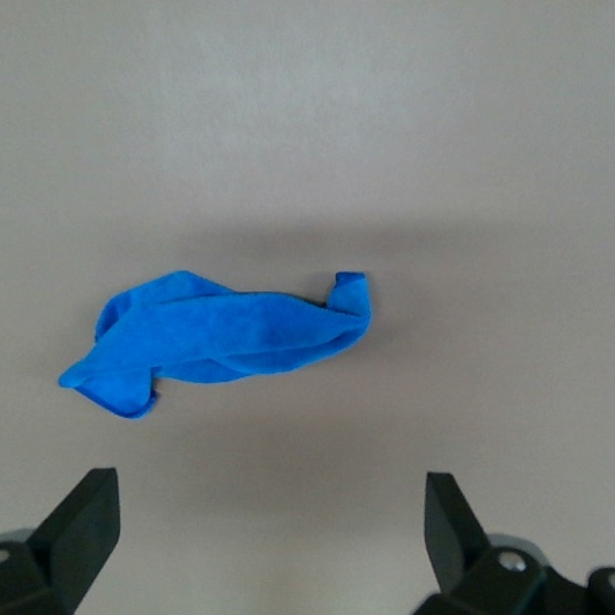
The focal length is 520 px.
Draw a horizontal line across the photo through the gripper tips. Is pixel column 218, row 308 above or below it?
above
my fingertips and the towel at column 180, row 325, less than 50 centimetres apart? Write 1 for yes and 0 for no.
1
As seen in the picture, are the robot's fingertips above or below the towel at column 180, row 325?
below
